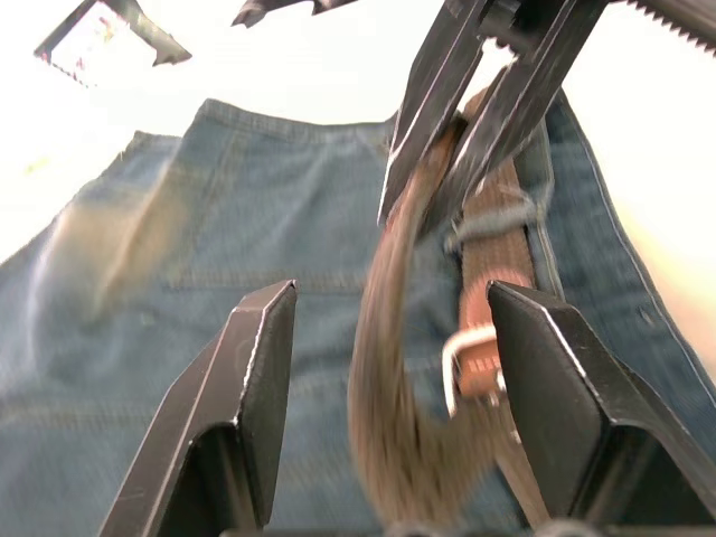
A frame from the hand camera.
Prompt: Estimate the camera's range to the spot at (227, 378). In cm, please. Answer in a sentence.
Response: The camera is separated from the spot at (227, 378) by 6.4 cm.

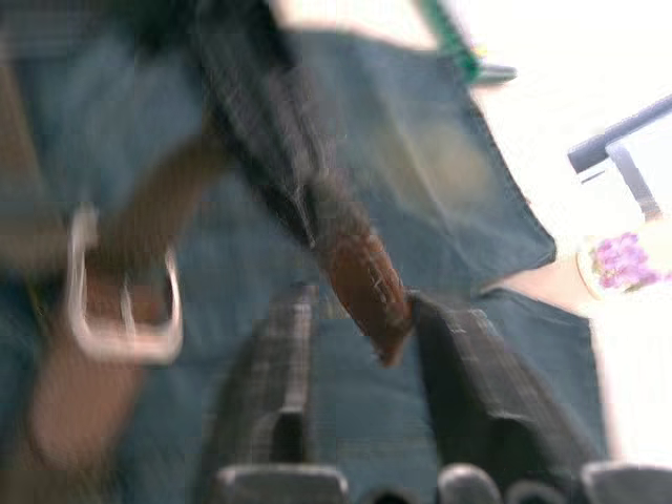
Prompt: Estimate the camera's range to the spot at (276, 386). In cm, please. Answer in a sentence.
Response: The camera is separated from the spot at (276, 386) by 6.1 cm.

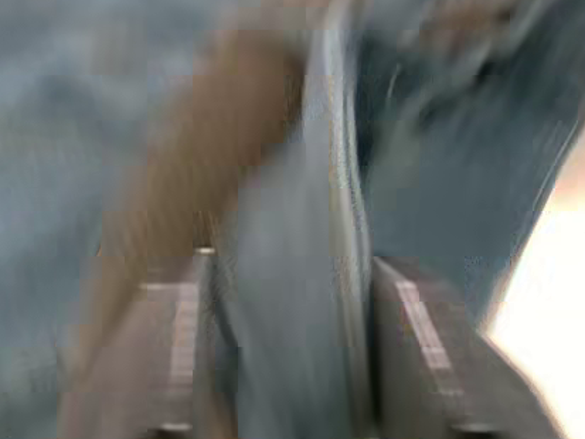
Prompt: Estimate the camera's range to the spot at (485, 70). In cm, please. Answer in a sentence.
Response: The camera is separated from the spot at (485, 70) by 15.8 cm.

